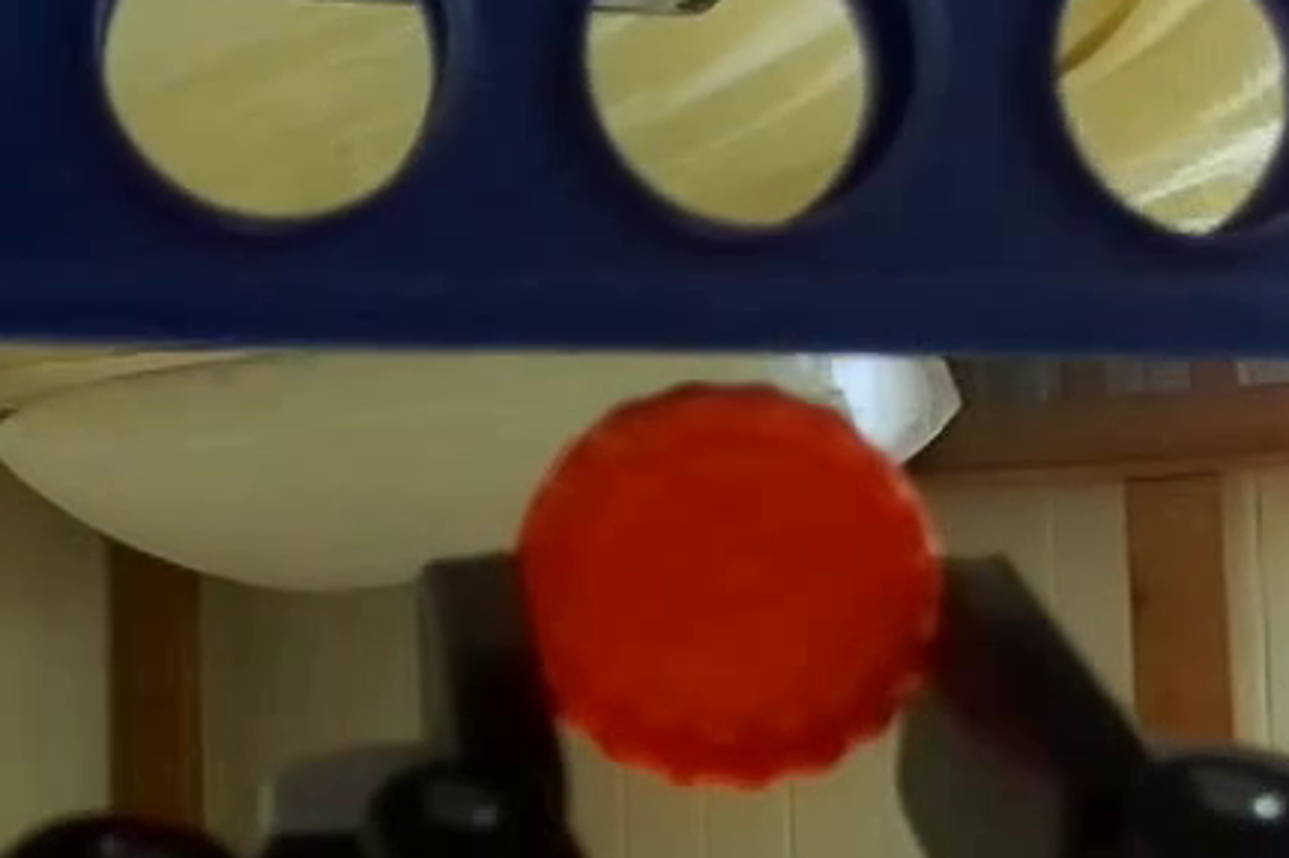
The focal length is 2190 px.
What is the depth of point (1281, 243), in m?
0.174
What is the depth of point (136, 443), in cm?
167.9
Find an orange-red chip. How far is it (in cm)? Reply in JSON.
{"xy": [722, 548], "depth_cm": 16.3}
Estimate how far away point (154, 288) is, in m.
0.169
